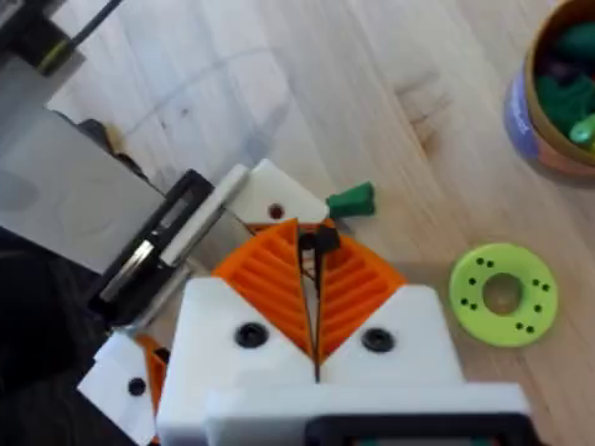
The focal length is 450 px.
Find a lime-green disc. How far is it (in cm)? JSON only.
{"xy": [516, 328], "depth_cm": 38.6}
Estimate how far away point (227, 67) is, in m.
0.465
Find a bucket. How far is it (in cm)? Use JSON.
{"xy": [543, 146], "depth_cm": 35.4}
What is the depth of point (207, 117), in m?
0.464
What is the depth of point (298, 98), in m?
0.452
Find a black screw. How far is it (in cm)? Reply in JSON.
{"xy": [378, 340], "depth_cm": 14.0}
